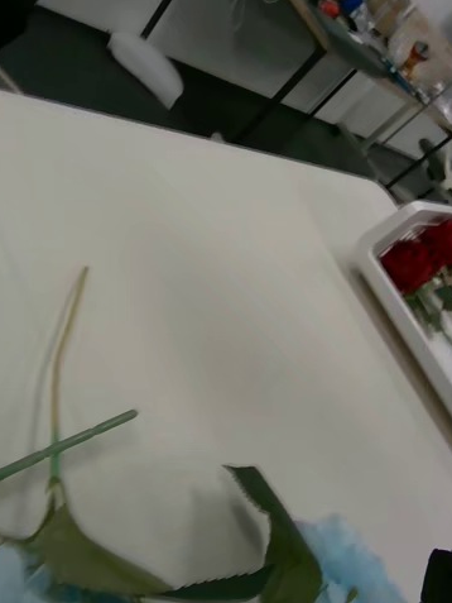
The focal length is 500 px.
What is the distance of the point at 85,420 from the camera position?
0.304 m

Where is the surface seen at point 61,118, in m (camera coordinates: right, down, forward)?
(-0.152, -0.169, 0.455)

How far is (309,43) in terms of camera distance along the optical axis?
2.755 m

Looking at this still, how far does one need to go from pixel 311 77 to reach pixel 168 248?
3046 millimetres

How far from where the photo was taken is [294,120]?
3222mm

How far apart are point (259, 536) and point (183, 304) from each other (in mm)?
193

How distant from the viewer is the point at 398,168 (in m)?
4.105

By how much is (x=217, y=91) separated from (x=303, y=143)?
2.341ft

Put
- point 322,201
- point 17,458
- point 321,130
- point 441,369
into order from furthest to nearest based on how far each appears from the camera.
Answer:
point 321,130
point 322,201
point 441,369
point 17,458

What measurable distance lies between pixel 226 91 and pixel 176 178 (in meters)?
2.406

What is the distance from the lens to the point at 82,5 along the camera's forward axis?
6.348 ft

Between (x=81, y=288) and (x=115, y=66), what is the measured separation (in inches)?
78.61

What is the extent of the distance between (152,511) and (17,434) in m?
0.095

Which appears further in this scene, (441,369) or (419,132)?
(419,132)

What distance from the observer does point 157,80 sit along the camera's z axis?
2148 mm

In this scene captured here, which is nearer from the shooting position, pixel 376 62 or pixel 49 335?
pixel 49 335

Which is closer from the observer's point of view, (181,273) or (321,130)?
(181,273)

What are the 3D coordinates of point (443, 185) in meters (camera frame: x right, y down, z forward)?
(1.451, -0.775, 3.393)

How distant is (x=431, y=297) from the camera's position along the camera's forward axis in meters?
0.799

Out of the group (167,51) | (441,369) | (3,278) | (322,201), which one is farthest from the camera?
(167,51)

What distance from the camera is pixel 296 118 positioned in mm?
3272

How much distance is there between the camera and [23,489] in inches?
10.08

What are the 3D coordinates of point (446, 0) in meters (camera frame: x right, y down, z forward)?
(1.261, -1.725, 2.944)
